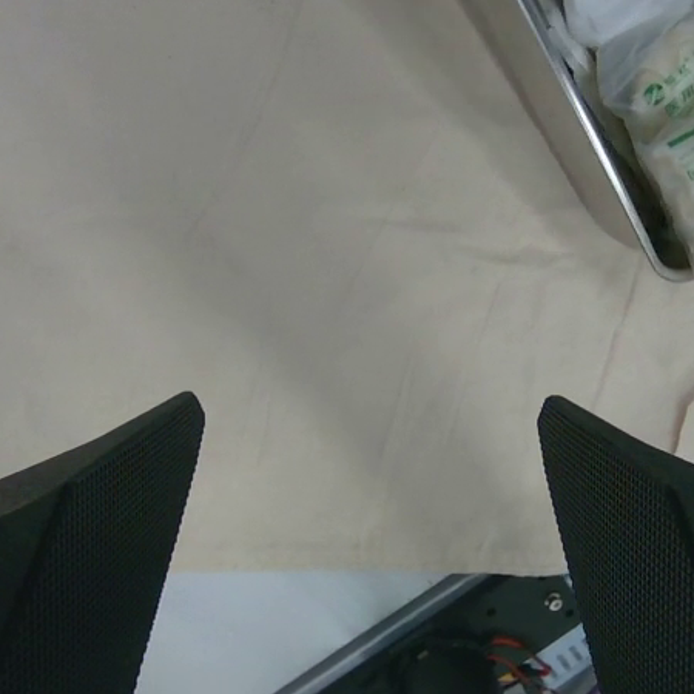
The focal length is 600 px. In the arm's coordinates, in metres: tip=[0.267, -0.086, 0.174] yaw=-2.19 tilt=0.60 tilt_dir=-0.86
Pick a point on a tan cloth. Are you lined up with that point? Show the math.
Tan cloth: at (259, 184)
Spot straight below the gripper: (319, 282)
Offset right in the picture: about -0.027 m
Offset up in the picture: about 0.048 m
Picture right, in the arm's axes = (cos(yaw), sin(yaw)) = (cos(-2.19), sin(-2.19)) = (-0.580, -0.814)
Picture up, in the arm's axes = (-sin(yaw), cos(yaw)) = (0.814, -0.580)
Move = offset right * picture right + offset up * picture up = -0.027 * (-0.580, -0.814) + 0.048 * (0.814, -0.580) = (0.055, -0.006) m
Target = tip + move = (0.267, -0.086) + (0.055, -0.006) = (0.322, -0.092) m
Distance to move = sqrt(0.055^2 + (-0.006)^2) = 0.055 m
Lined up (within 0.02 m)? 0.055 >= 0.02, so no
